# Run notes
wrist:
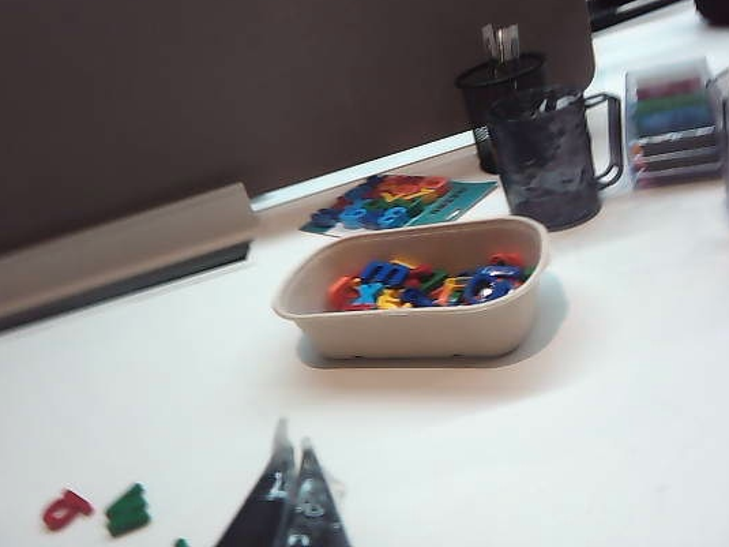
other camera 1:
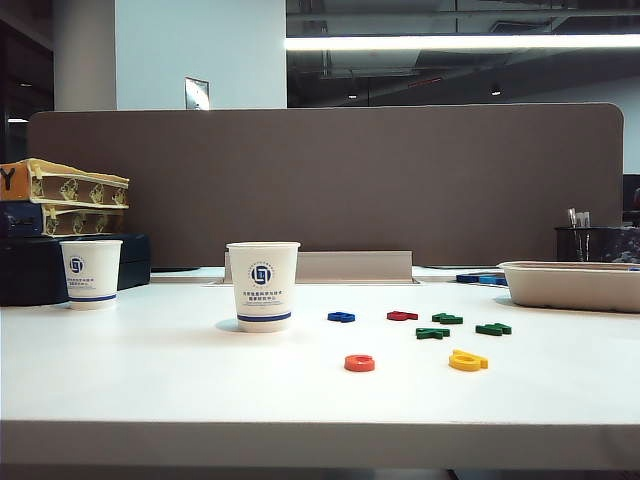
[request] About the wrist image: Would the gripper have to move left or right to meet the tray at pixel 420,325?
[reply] right
